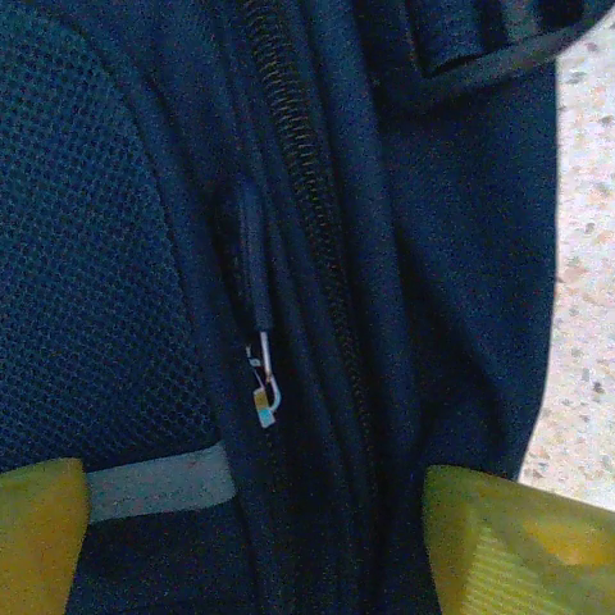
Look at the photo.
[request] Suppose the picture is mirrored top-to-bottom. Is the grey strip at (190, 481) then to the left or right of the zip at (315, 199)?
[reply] Left
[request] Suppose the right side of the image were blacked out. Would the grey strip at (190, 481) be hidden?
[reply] No
